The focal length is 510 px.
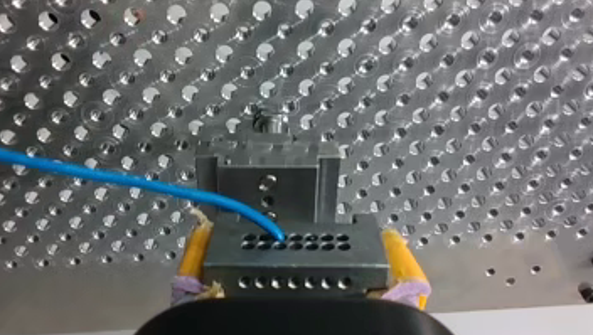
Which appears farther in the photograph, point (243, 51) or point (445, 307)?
point (445, 307)

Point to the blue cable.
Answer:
(58, 170)

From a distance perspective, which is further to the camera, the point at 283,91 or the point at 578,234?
the point at 578,234

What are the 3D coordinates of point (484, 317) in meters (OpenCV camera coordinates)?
(0.132, 0.105, 0.359)

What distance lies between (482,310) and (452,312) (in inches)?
0.84

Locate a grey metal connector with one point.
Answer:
(297, 256)

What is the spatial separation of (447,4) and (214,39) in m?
0.109

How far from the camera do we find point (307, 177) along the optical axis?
0.465 ft

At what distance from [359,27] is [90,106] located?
5.50 inches

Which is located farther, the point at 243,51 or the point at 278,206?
the point at 243,51

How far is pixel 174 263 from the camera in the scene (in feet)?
1.031

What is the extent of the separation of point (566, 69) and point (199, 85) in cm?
18.3

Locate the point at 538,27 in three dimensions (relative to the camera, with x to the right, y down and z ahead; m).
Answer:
(0.115, -0.066, 0.244)

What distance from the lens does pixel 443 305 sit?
1.137ft

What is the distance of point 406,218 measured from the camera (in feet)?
0.994

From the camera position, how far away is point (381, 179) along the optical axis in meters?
0.289

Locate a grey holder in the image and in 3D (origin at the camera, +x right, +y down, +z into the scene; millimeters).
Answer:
(268, 177), at (-8, 3, 138)

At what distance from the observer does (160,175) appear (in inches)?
11.03

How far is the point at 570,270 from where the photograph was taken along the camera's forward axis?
0.332m

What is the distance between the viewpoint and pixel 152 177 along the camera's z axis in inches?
11.08
